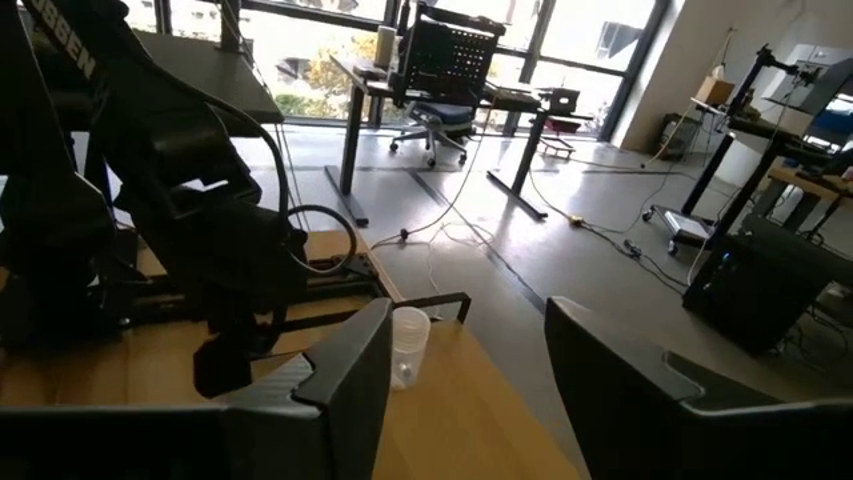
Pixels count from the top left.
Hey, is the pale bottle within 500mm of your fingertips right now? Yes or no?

Yes

